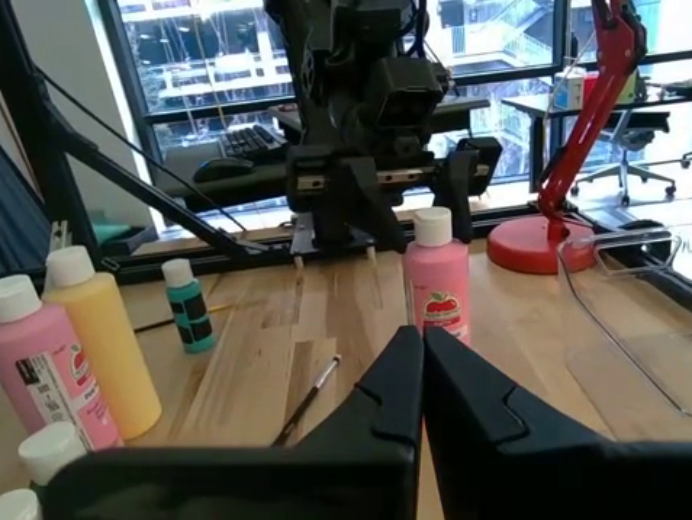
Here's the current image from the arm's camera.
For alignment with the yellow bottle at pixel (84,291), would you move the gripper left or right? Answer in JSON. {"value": "left"}
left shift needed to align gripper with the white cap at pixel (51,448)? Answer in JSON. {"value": true}
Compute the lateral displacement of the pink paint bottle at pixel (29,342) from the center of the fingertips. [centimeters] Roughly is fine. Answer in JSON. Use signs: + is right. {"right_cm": -24}
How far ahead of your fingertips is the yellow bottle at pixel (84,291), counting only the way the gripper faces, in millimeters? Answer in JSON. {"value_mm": 221}
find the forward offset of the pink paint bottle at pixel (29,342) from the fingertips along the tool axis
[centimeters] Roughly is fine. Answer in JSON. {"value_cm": 17}
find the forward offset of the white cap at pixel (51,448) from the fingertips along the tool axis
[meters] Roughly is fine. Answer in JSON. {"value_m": 0.10}
